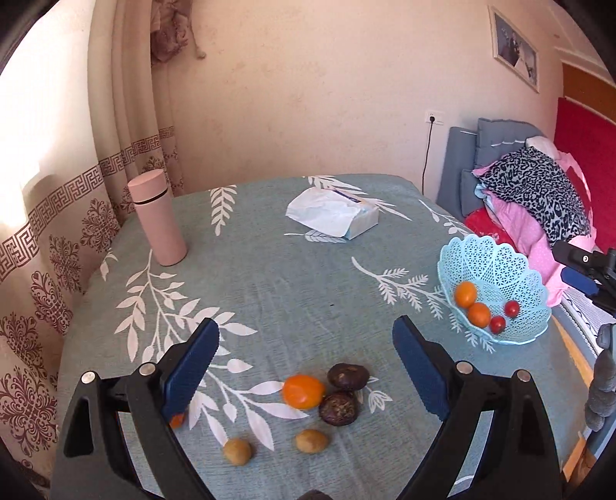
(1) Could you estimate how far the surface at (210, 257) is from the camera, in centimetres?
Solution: 38.2
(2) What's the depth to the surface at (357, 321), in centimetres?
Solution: 29.3
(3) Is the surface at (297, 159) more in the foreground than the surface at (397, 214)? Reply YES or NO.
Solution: NO
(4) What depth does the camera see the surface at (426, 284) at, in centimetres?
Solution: 33.9
